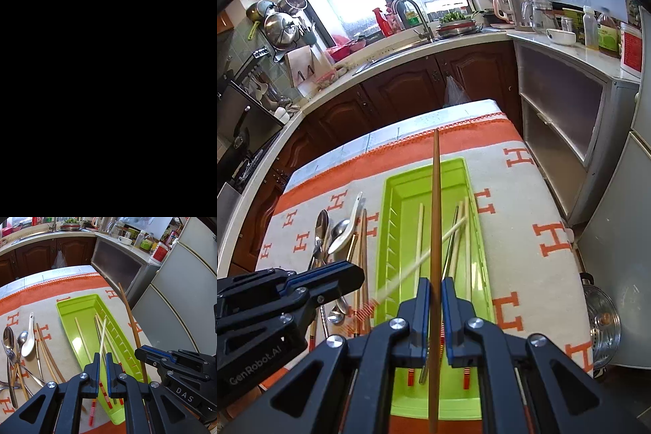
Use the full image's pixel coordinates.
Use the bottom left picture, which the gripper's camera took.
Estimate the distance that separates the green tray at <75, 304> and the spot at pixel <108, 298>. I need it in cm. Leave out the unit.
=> 12.7
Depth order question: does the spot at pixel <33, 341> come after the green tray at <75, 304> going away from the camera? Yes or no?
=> no
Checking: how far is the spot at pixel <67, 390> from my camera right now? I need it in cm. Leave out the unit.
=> 5.8
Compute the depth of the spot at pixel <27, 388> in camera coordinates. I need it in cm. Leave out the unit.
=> 13.7
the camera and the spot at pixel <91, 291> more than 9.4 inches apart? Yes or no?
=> yes
